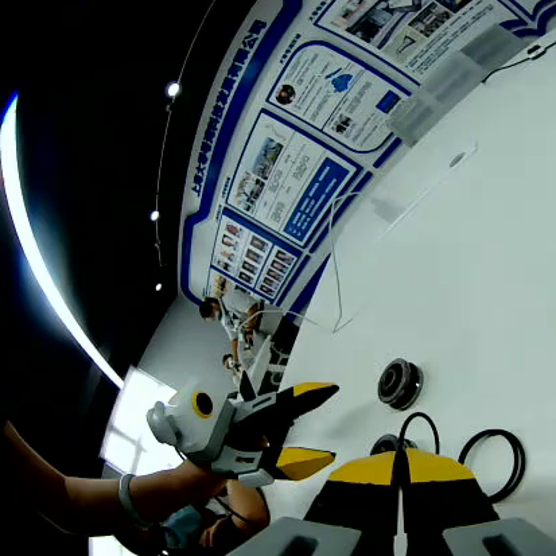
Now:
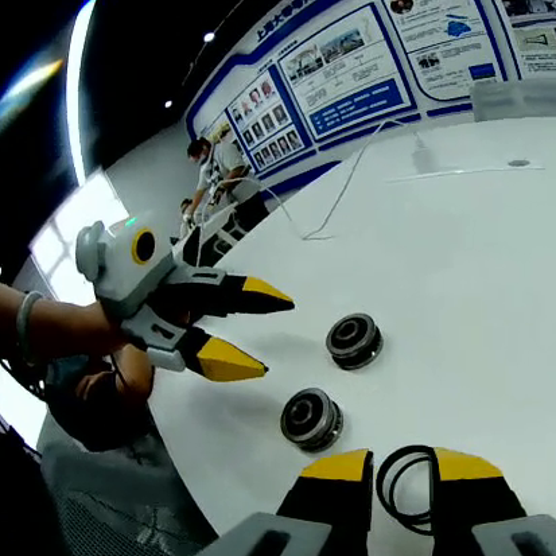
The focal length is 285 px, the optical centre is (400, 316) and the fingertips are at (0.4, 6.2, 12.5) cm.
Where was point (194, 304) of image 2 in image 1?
[265, 428]
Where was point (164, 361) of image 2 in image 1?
[255, 480]
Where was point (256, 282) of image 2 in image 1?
[302, 385]
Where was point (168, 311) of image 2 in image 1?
[245, 443]
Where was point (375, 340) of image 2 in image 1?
[414, 374]
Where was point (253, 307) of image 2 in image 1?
[310, 405]
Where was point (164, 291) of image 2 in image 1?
[235, 429]
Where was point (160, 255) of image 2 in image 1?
[220, 404]
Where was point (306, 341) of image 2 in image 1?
[365, 406]
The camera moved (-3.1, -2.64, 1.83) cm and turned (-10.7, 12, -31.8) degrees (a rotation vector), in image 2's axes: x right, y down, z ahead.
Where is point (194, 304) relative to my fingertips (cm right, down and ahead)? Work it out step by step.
Same point in image 1: (265, 428)
Lens distortion: too large to triangulate
Depth ≈ 20.2 cm
Right of the camera ≈ -18.1 cm
Down from the camera ≈ -1.0 cm
From the fingertips = (right, down, depth) - fingertips = (-18.1, -1.0, 20.2) - (0.4, 6.2, 12.5) = (-18.5, -7.2, 7.7) cm
Would closing now pinch that exact spot? no
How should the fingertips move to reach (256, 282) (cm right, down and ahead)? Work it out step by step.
Same point in image 1: (302, 385)
Lens distortion: too large to triangulate
Depth ≈ 21.9 cm
Right of the camera ≈ -12.3 cm
Down from the camera ≈ -2.9 cm
From the fingertips = (right, down, depth) - fingertips = (-12.3, -2.9, 21.9) - (0.4, 6.2, 12.5) = (-12.7, -9.1, 9.4) cm
Would closing now pinch that exact spot? no
